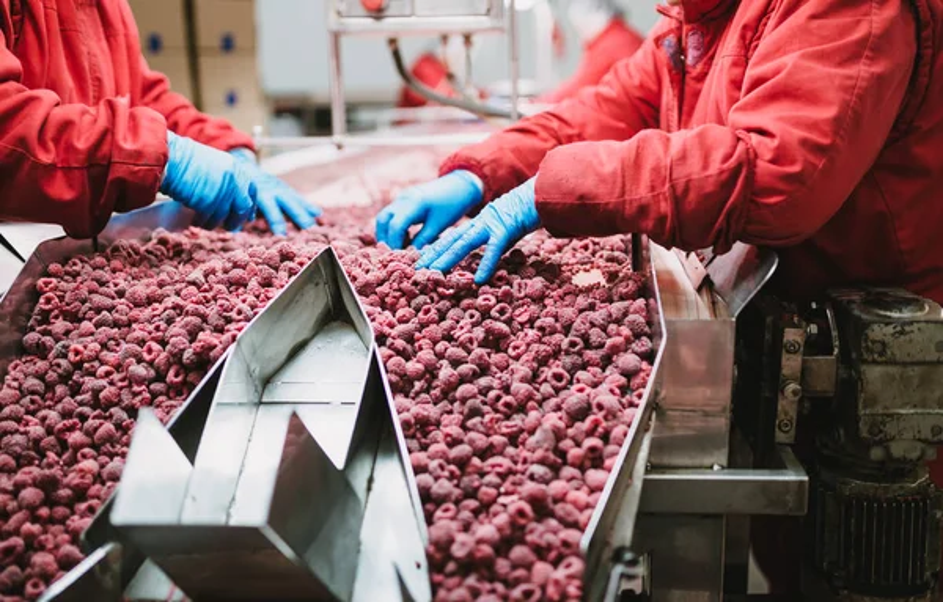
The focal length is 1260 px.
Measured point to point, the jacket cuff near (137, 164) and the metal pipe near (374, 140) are 2.6 ft apart.
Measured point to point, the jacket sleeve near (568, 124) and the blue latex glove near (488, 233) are 1.4 ft apart.
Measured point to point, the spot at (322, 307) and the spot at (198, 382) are 0.6 ft apart.
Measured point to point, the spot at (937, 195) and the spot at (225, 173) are 3.2 ft apart.
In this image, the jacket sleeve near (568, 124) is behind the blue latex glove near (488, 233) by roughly 1.2 ft.
